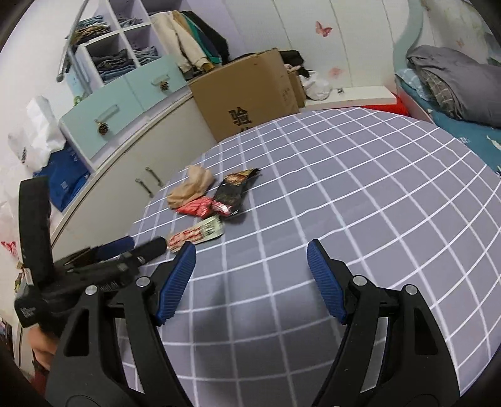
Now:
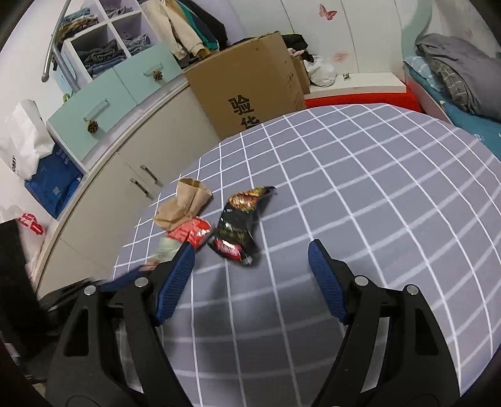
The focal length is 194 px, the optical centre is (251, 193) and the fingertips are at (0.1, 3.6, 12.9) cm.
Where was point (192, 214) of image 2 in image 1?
[202, 190]
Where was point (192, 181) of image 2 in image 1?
[200, 166]
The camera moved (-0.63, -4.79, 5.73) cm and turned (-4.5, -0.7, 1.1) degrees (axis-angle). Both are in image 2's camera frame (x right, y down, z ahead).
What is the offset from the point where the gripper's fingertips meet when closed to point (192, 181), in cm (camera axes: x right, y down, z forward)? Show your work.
Same point in image 1: (200, 166)
Lens distortion: small
With the camera's turn undone = (200, 166) rotated by (4.5, 0.7, -1.1) degrees = (201, 151)
Shift in y = 151 − 181 = -30 px
Pixels from centre = 151 − 193 = -42 px
Depth = (focal length × move down − pixels from centre × move ahead) / shift = (194 × (-4.79) − (-42) × 5.73) / (-30) = (-929.26 − (-240.66)) / (-30) = -688.6 / (-30) = 23.0 cm
Right of the camera ≈ -7.2 cm
Down from the camera ≈ -1.5 cm
Offset = (right, down, depth) − fingertips = (-7.2, -1.5, 23.0) − (0.1, 3.6, 12.9) = (-7.3, -5.1, 10.1) cm
Between the fingers? no
